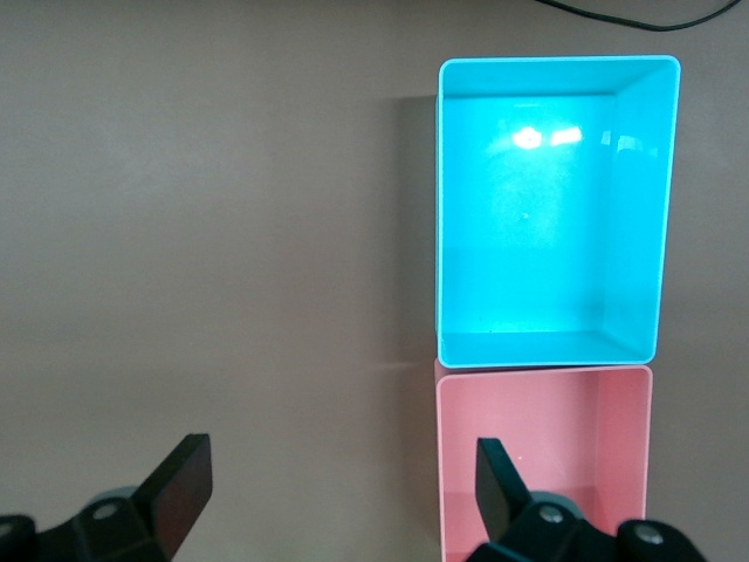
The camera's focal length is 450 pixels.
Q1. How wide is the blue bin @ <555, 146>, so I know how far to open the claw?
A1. 24.9 cm

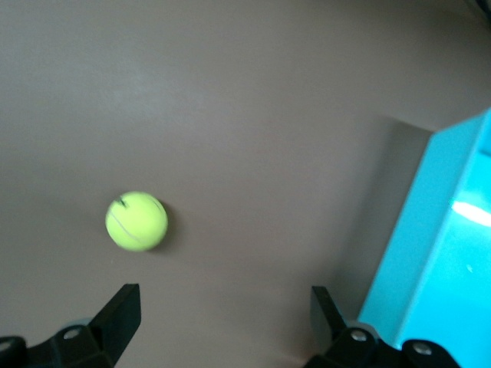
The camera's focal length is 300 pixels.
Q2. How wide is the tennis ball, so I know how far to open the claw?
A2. 6.6 cm

